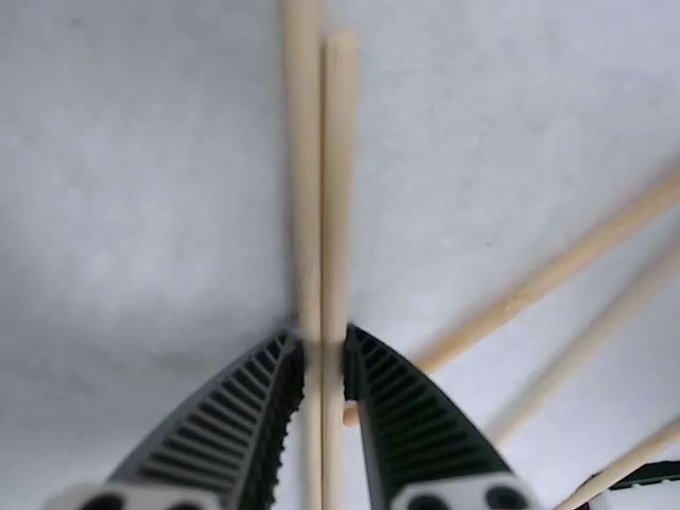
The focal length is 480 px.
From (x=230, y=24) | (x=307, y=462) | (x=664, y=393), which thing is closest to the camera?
(x=230, y=24)

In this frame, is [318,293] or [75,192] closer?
[75,192]

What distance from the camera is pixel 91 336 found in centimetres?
11.3

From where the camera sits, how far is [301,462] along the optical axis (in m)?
0.152

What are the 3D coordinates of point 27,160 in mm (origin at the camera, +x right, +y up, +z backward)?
(-57, 17, -88)

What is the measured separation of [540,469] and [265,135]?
0.167m

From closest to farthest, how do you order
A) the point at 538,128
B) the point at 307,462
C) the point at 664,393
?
the point at 538,128
the point at 307,462
the point at 664,393

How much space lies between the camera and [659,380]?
16.4 centimetres

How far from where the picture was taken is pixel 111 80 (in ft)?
0.270

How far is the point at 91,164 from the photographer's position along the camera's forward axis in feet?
0.296

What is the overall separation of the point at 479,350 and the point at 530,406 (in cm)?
3.8

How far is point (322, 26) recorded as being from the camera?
8.3 cm

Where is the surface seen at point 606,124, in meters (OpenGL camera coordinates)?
(0.057, 0.028, -0.103)

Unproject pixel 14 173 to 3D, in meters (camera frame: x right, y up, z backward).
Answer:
(-0.060, 0.015, -0.089)

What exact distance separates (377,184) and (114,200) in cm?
5.4

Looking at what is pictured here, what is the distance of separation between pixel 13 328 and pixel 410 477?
0.302 feet

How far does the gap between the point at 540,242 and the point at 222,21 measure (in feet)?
0.286

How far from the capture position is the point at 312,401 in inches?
5.20

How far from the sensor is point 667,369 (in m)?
0.161

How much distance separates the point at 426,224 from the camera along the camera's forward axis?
0.111m

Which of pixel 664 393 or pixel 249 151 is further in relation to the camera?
pixel 664 393

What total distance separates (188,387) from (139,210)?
0.177 ft

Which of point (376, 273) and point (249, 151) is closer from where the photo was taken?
point (249, 151)
